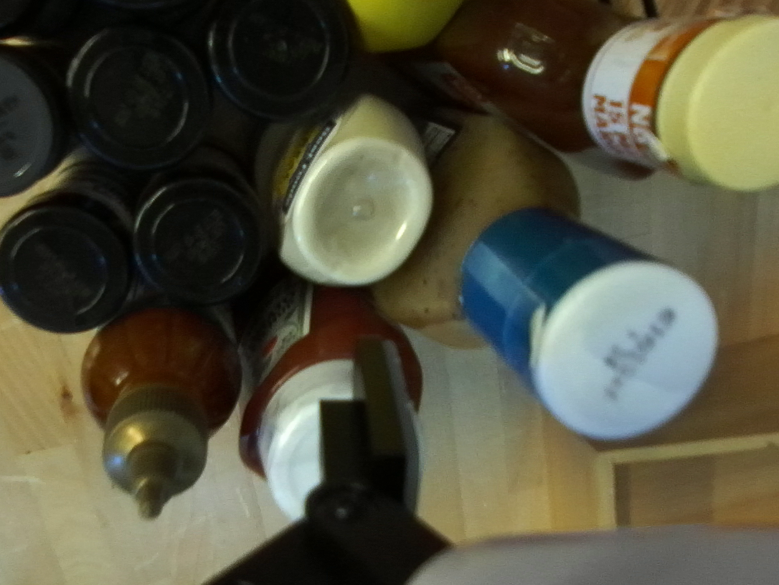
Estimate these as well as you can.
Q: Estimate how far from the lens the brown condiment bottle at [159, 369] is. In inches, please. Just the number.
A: 9.6
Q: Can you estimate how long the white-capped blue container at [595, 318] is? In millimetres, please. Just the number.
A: 61
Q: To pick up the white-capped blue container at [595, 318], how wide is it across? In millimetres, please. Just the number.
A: 39
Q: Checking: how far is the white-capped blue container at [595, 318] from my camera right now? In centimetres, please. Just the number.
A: 16.1
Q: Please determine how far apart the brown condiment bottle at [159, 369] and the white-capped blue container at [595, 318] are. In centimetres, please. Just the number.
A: 13.7
